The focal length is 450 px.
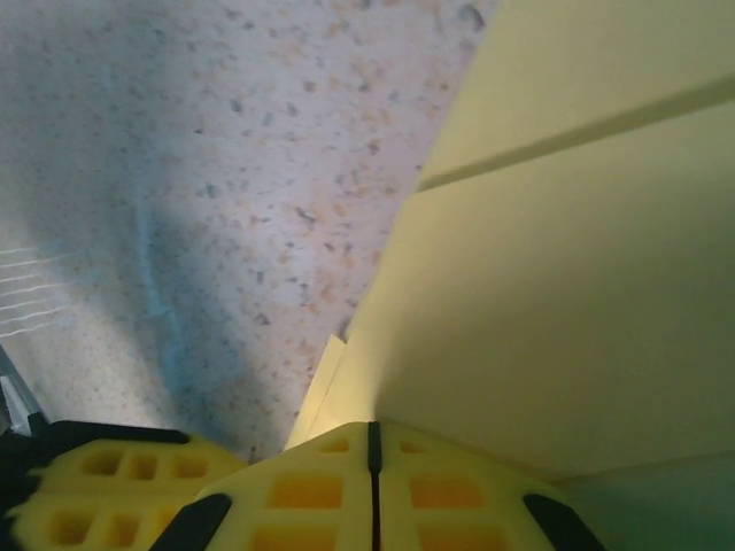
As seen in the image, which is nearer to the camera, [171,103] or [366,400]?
[366,400]

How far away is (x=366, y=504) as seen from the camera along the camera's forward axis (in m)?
0.061

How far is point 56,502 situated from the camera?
0.109m

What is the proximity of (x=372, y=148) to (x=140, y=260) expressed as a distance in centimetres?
12.5

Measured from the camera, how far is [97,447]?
5.05 inches

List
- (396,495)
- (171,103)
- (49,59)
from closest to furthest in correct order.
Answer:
(396,495), (171,103), (49,59)

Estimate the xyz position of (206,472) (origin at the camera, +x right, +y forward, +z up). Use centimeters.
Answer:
(-4.9, 13.3, -5.7)

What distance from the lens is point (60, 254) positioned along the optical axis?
0.250m

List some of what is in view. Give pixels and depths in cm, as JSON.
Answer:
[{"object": "sheet", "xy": [551, 311], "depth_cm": 6.6}]

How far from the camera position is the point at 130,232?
171 mm

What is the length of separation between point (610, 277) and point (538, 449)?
1.22 inches

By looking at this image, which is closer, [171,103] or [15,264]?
[171,103]

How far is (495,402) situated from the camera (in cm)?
7.6

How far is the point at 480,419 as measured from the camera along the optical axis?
79 millimetres

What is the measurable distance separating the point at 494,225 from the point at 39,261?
1.058 ft

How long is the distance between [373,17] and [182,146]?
77mm

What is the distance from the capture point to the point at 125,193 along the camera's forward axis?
6.53 inches

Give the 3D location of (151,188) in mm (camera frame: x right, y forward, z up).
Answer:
(-73, 149, 31)
